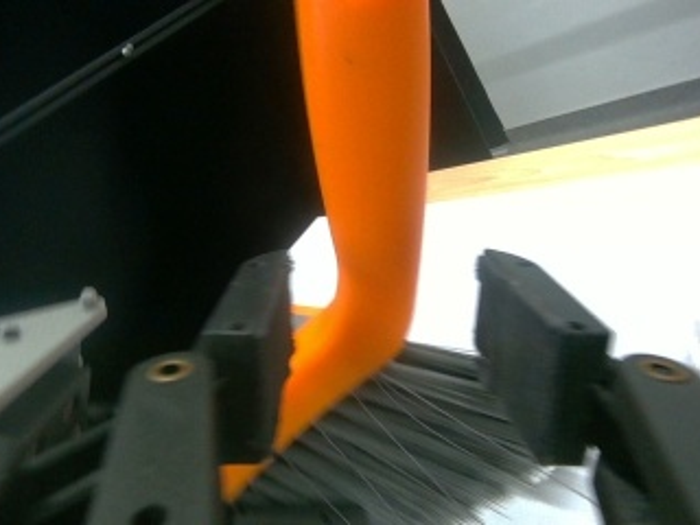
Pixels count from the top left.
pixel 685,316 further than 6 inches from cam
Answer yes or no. Yes
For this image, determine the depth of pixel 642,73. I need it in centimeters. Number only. 150.0
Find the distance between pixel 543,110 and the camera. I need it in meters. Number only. 1.748
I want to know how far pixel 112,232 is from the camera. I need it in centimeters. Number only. 83.7
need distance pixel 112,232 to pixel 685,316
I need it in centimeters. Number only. 84.4
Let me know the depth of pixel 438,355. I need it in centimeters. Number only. 32.5
